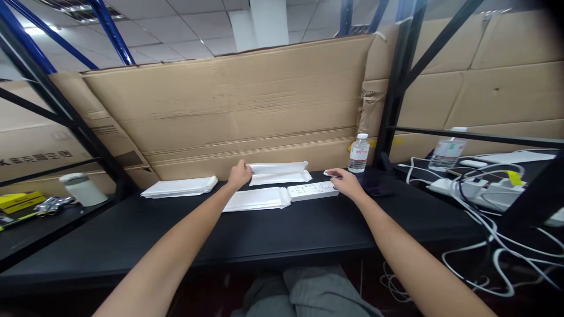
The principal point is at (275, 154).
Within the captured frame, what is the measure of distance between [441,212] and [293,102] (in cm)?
65.0

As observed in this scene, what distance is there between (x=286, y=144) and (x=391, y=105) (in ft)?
1.40

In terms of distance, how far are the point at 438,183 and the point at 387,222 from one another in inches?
13.11

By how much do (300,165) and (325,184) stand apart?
0.487ft

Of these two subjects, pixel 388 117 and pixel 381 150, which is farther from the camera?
pixel 381 150

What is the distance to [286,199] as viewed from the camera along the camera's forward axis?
1.385ft

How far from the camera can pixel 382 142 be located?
1.877 feet

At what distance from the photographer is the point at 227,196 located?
35.2 cm

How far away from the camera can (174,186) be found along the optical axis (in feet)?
1.81

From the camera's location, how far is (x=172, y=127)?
539 millimetres

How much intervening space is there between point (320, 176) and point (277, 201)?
0.26 meters

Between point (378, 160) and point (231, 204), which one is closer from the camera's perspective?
point (231, 204)

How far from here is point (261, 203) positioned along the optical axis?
41.8 centimetres

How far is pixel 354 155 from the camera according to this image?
55.1 centimetres

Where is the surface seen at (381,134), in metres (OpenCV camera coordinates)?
(0.441, -0.111, 0.562)

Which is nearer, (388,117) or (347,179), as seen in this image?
(347,179)

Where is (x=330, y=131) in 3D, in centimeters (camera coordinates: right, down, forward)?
(23.8, -13.2, 58.0)

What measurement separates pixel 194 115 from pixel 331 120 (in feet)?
1.79

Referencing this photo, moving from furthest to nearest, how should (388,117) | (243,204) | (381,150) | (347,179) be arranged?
(381,150) > (388,117) > (243,204) > (347,179)

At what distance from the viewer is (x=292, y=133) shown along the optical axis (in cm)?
57.8

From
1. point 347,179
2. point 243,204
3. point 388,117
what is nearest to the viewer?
point 347,179

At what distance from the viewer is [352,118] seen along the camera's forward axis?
56.2 centimetres

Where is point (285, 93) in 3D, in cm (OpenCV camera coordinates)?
(4.0, -30.4, 50.9)
